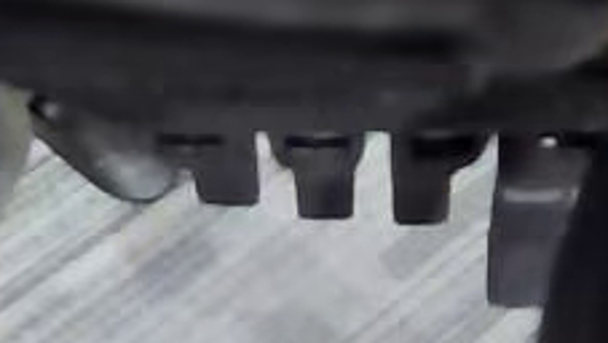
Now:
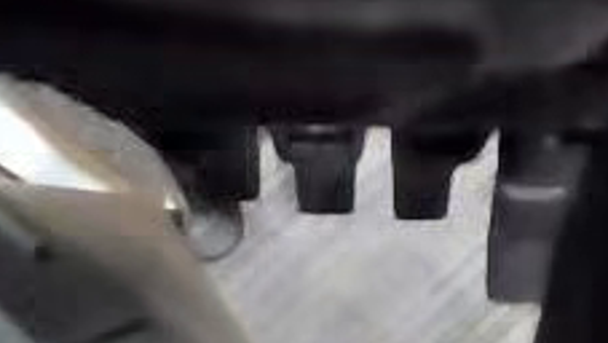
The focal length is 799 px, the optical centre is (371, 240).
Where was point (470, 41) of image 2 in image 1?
on the gripper
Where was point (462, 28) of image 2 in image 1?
on the gripper
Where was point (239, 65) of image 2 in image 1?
on the gripper
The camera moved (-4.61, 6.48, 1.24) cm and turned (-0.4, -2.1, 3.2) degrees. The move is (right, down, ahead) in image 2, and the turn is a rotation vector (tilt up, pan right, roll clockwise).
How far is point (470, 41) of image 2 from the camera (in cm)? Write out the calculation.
Match in image 1: it moves with the camera, so can't triangulate
Estimated depth: about 5.1 cm
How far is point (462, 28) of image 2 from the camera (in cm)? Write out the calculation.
Match in image 1: it moves with the camera, so can't triangulate
Estimated depth: about 4.9 cm
